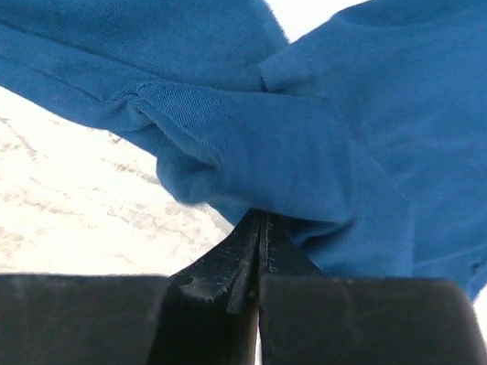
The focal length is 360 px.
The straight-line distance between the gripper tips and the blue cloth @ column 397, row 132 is 7.8 cm.
